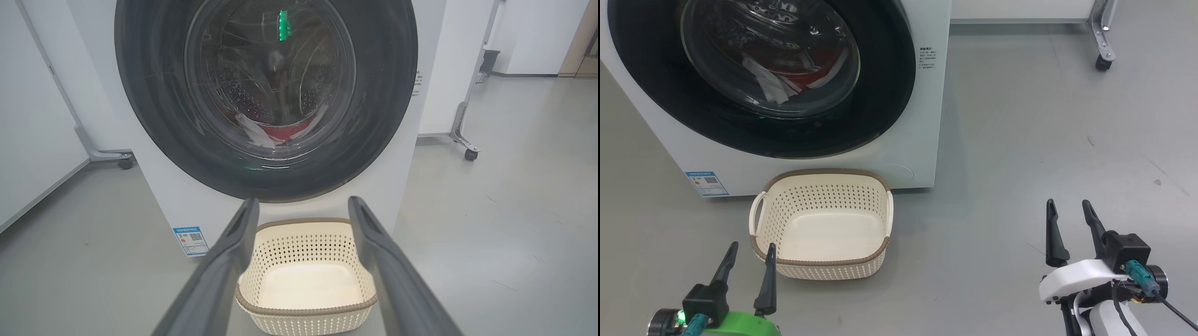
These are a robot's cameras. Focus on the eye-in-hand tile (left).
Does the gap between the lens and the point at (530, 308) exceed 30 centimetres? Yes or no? yes
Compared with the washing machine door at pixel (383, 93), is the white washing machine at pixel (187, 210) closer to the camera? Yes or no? no
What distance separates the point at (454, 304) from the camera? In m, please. Roughly 0.453 metres from the viewpoint.
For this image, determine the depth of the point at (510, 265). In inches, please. 20.5 inches from the camera.
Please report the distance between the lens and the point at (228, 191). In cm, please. Roughly 42.2 centimetres.
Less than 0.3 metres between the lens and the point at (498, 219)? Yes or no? no
